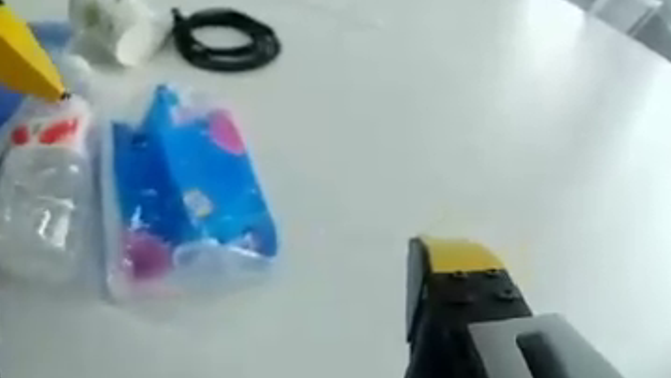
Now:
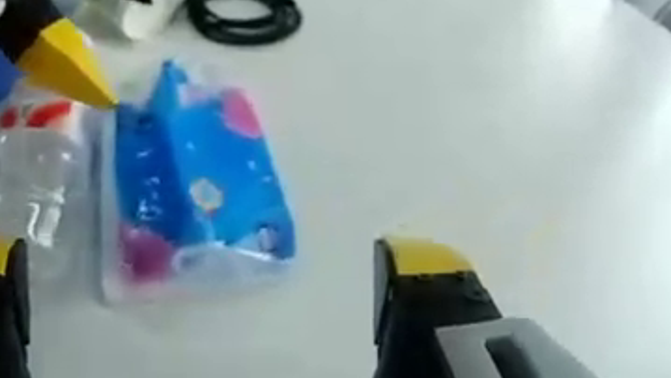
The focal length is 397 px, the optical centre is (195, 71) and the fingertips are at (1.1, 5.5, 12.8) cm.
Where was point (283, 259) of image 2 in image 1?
[268, 257]
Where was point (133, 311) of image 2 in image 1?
[135, 307]
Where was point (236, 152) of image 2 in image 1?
[223, 166]
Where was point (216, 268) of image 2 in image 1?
[207, 264]
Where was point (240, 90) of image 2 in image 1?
[225, 111]
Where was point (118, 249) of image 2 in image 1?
[121, 251]
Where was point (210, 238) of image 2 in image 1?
[204, 237]
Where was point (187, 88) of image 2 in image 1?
[178, 110]
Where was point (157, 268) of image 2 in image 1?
[157, 266]
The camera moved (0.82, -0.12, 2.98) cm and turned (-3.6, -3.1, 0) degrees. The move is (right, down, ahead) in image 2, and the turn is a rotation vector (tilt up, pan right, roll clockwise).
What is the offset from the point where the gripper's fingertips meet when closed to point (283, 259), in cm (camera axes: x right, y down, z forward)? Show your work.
Same point in image 1: (268, 257)
Lens distortion: noticeable, but triangulation still works here
Corrected for the turn = (268, 257) rotated by (3.6, 3.1, 0) degrees = (288, 229)
Shift in y = 229 − 259 = -30 px
Pixels from centre = 229 − 71 = 158 px
Depth = (focal length × move down − pixels from centre × move ahead) / shift = (397 × (-0.12) − 158 × 2.98) / (-30) = (-47.64 − 470.84) / (-30) = -518.48 / (-30) = 17.3 cm
Right of the camera ≈ 4.2 cm
Down from the camera ≈ 9.1 cm
Offset = (right, down, depth) − fingertips = (4.2, 9.1, 17.3) − (1.1, 5.5, 12.8) = (3.1, 3.6, 4.5) cm
Between the fingers? no
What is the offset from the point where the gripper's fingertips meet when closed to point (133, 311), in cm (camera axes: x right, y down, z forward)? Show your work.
Same point in image 1: (135, 307)
Lens distortion: noticeable, but triangulation still works here
Corrected for the turn = (135, 307) rotated by (3.6, 3.1, 0) degrees = (158, 273)
Shift in y = 273 − 311 = -38 px
Pixels from centre = 273 − 71 = 202 px
Depth = (focal length × move down − pixels from centre × move ahead) / shift = (397 × (-0.12) − 202 × 2.98) / (-38) = (-47.64 − 601.96) / (-38) = -649.6 / (-38) = 17.1 cm
Right of the camera ≈ -3.1 cm
Down from the camera ≈ 12.1 cm
Offset = (right, down, depth) − fingertips = (-3.1, 12.1, 17.1) − (1.1, 5.5, 12.8) = (-4.2, 6.6, 4.3) cm
Between the fingers? no
